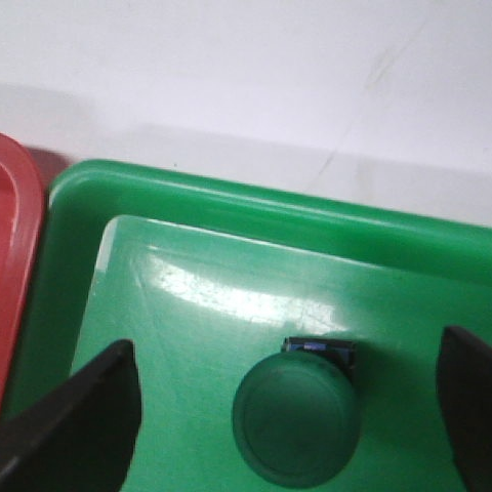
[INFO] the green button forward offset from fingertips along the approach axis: 2 cm
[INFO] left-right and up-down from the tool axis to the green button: Right 0 cm / down 3 cm
